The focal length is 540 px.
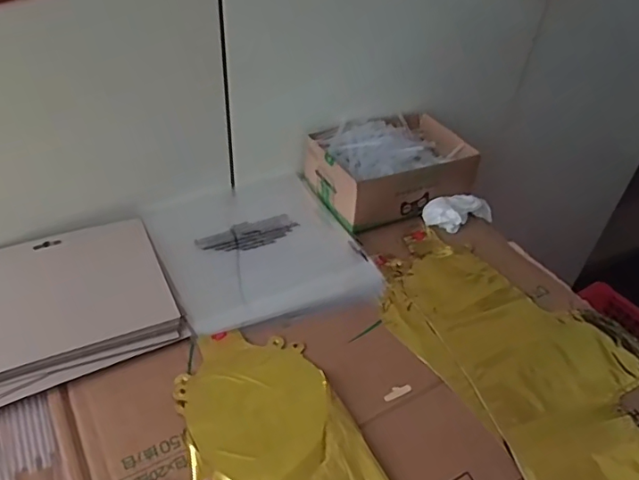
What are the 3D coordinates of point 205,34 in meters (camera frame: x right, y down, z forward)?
(-0.142, -0.258, 0.686)

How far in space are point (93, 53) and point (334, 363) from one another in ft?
1.566

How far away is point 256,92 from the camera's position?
0.684 metres

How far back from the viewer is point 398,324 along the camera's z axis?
0.534 m

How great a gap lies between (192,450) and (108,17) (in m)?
0.516

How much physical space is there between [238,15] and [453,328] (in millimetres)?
439

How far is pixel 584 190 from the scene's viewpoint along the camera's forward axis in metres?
1.112

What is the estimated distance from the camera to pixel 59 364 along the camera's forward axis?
18.57 inches

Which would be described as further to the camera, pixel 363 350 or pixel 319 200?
pixel 319 200

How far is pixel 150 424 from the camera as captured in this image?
0.438m

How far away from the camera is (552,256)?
1.203 m

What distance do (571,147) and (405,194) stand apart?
1.885 ft

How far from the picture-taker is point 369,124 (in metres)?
0.681

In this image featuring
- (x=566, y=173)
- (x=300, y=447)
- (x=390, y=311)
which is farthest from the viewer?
(x=566, y=173)

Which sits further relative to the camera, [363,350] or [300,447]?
[363,350]

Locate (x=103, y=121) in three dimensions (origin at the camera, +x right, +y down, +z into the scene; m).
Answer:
(-0.274, -0.149, 0.692)

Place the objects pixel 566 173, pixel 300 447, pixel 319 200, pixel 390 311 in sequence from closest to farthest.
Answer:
pixel 300 447
pixel 390 311
pixel 319 200
pixel 566 173

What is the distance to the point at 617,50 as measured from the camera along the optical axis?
3.034ft

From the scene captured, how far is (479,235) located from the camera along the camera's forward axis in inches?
25.35

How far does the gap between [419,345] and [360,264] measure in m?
0.119

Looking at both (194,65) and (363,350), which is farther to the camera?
(194,65)

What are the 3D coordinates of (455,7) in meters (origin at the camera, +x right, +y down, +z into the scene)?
(0.209, -0.355, 0.829)

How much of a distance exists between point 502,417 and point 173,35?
22.82 inches
